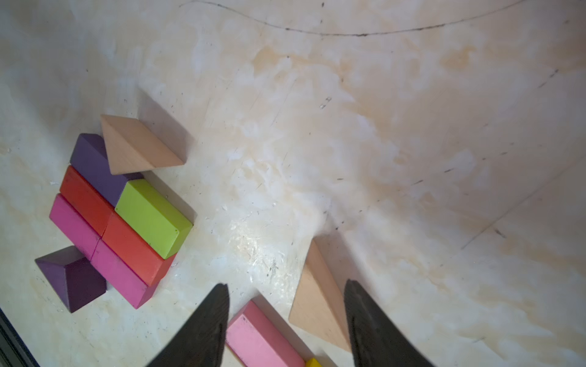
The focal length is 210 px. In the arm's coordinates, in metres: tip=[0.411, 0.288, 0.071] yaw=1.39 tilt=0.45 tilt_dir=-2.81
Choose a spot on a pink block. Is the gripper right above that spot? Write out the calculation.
Pink block: pixel (262, 340)
Going straight down, the gripper lands at: (304, 246)
Gap right in the image ≈ -0.028 m
Gap up in the image ≈ -0.063 m
Image right, in the arm's axes = (cos(yaw), sin(yaw)) = (cos(1.39), sin(1.39)) = (0.180, 0.984)
Image up, in the arm's axes = (-sin(yaw), cos(yaw)) = (-0.984, 0.180)
Move = gap right × image right + gap up × image up = -0.028 × (0.180, 0.984) + (-0.063) × (-0.984, 0.180) = (0.057, -0.039) m
Goal = tip + move = (0.411, 0.288) + (0.057, -0.039) = (0.468, 0.249) m
Length of the move = √(0.057² + (-0.039)²) = 0.069 m
Lined up (within 0.02 m)? 0.069 ≥ 0.02, so no
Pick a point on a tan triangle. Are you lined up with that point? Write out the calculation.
Tan triangle: pixel (317, 302)
Going straight down, the gripper lands at: (304, 246)
Gap right in the image ≈ 0.011 m
Gap up in the image ≈ -0.025 m
Image right, in the arm's axes = (cos(yaw), sin(yaw)) = (cos(1.39), sin(1.39)) = (0.180, 0.984)
Image up, in the arm's axes = (-sin(yaw), cos(yaw)) = (-0.984, 0.180)
Move = gap right × image right + gap up × image up = 0.011 × (0.180, 0.984) + (-0.025) × (-0.984, 0.180) = (0.027, 0.006) m
Goal = tip + move = (0.411, 0.288) + (0.027, 0.006) = (0.438, 0.294) m
Length of the move = √(0.027² + 0.006²) = 0.028 m
Lined up (within 0.02 m)? 0.028 ≥ 0.02, so no
